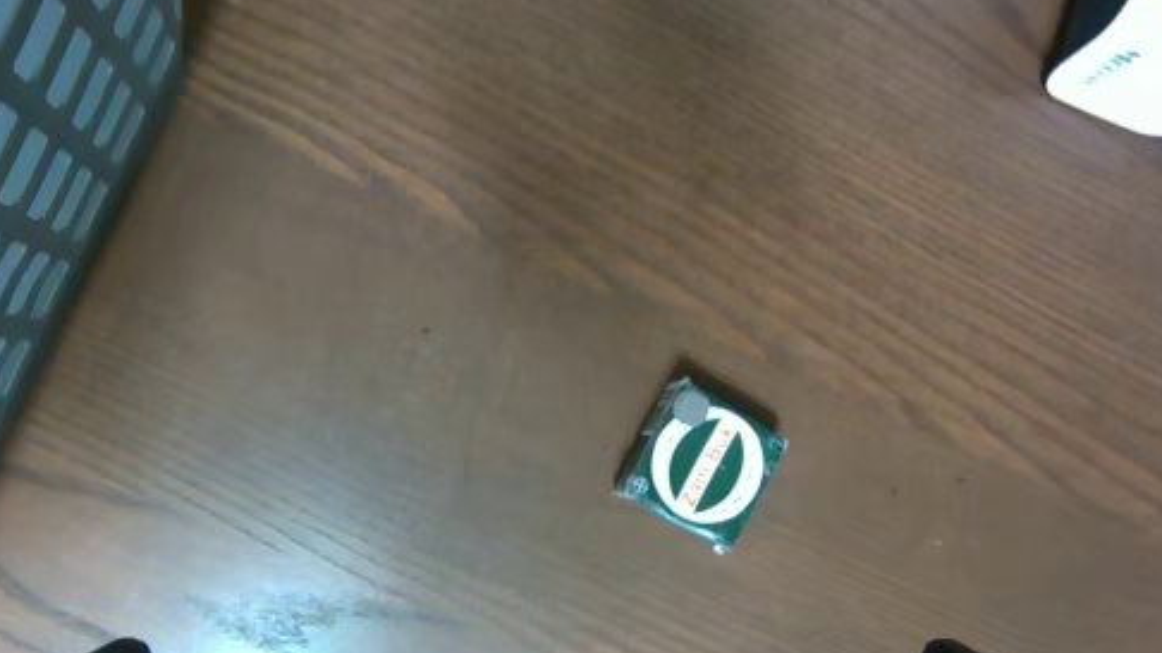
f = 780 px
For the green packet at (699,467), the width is 67 mm.
